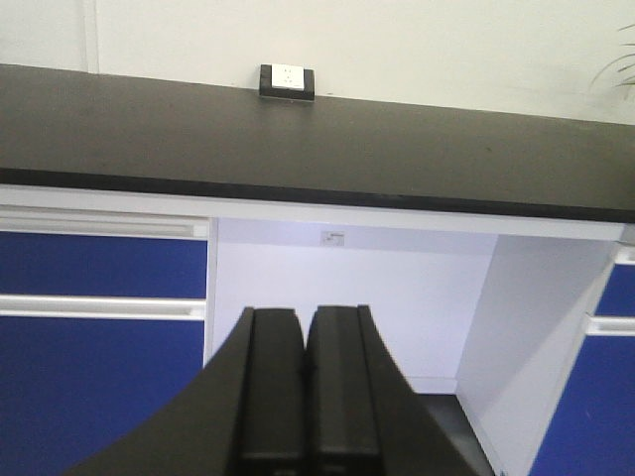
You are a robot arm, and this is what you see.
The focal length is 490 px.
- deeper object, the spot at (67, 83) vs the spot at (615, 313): spot at (67, 83)
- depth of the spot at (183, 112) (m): 1.02
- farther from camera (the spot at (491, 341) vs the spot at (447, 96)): spot at (447, 96)
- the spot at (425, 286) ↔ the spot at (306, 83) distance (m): 0.61
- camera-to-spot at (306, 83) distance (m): 1.30
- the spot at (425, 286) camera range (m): 1.26
